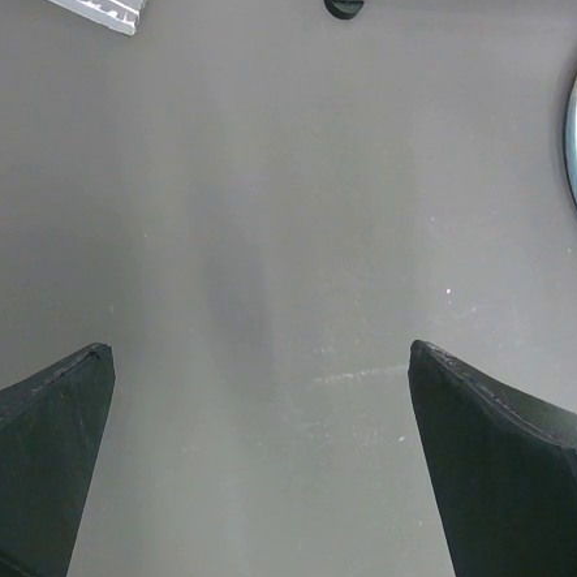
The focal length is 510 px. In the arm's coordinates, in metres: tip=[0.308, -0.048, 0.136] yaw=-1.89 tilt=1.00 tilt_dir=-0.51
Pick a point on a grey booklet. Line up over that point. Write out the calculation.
Grey booklet: at (111, 1)
Spot straight below the gripper: (195, 350)
Error right in the image ~ -0.047 m
Error up in the image ~ 0.172 m
Image right, in the arm's axes = (cos(yaw), sin(yaw)) = (cos(-1.89), sin(-1.89)) = (-0.314, -0.949)
Image up, in the arm's axes = (-sin(yaw), cos(yaw)) = (0.949, -0.314)
Move = error right * image right + error up * image up = -0.047 * (-0.314, -0.949) + 0.172 * (0.949, -0.314) = (0.178, -0.009) m
Target = tip + move = (0.308, -0.048) + (0.178, -0.009) = (0.486, -0.057) m
Length of the move = sqrt(0.178**2 + (-0.009)**2) = 0.178 m
Lined up before moving (within 0.02 m)? 0.178 >= 0.02, so no
